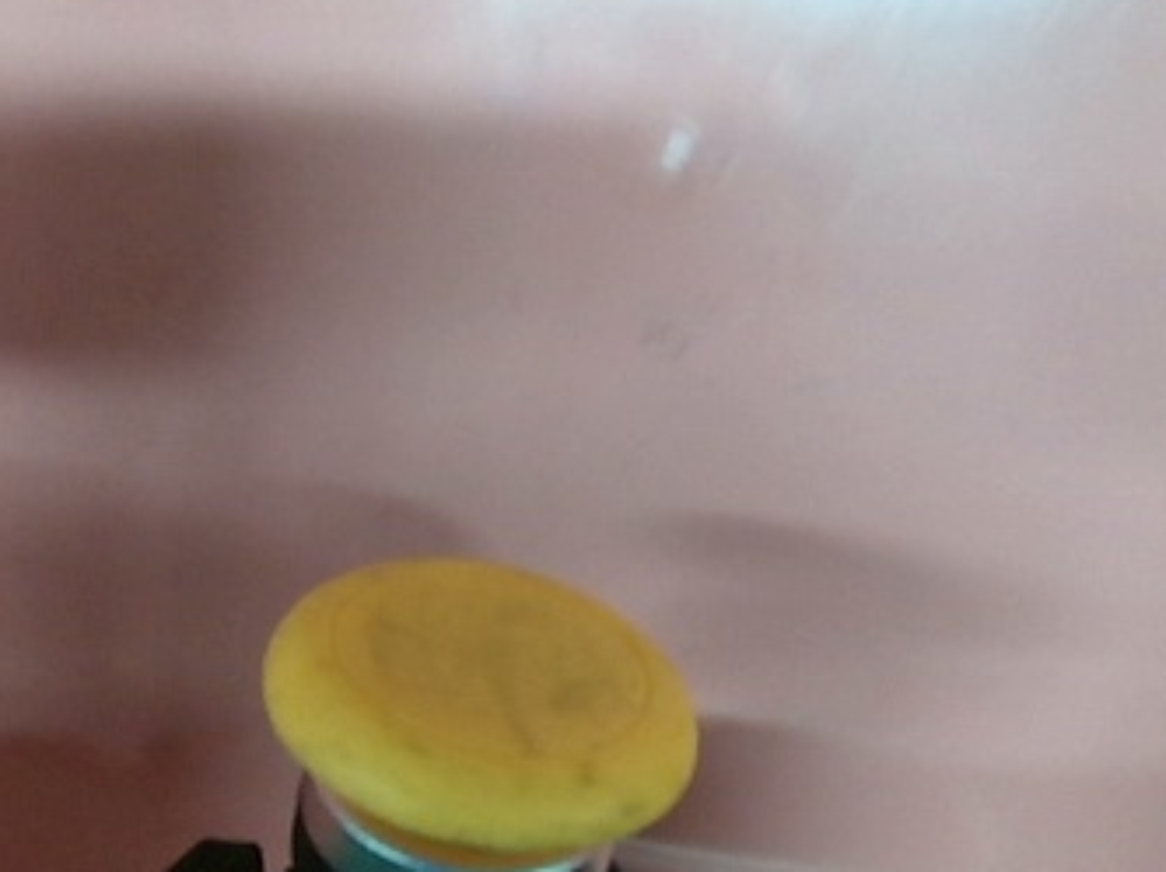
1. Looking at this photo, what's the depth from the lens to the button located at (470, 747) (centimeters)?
11.5 cm
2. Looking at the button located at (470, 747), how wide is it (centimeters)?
4.0 cm
